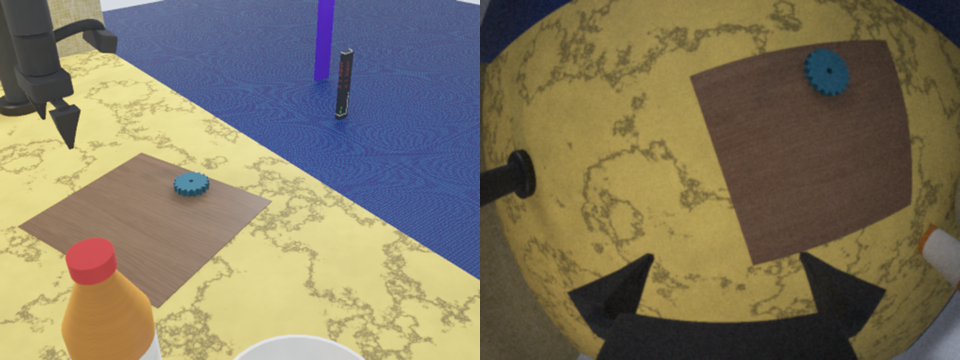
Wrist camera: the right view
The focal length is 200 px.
**Question:** Is the gap between the fingertips and the gear smaller than 0.078 m?
**Answer:** no

